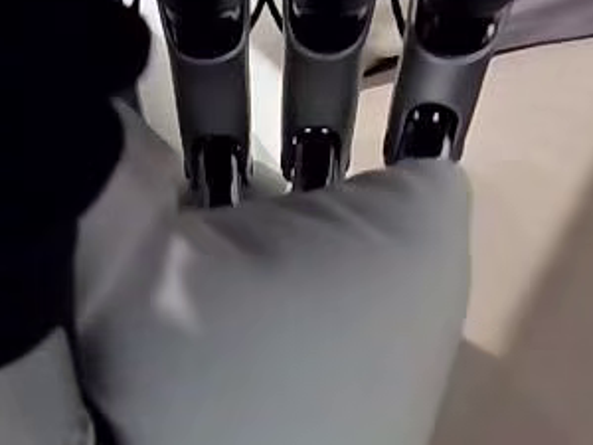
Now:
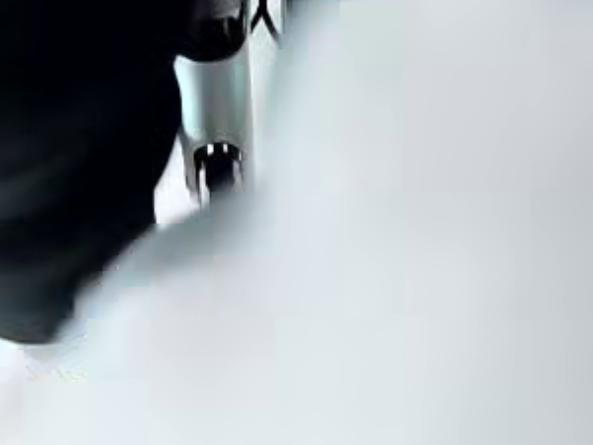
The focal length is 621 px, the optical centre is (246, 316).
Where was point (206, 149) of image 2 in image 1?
on the gripper
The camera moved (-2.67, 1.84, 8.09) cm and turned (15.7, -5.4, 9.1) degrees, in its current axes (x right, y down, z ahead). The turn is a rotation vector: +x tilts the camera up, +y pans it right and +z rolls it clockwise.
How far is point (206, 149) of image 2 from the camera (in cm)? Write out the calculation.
Same point in image 1: it moves with the camera, so can't triangulate
Estimated depth ≈ 12.8 cm
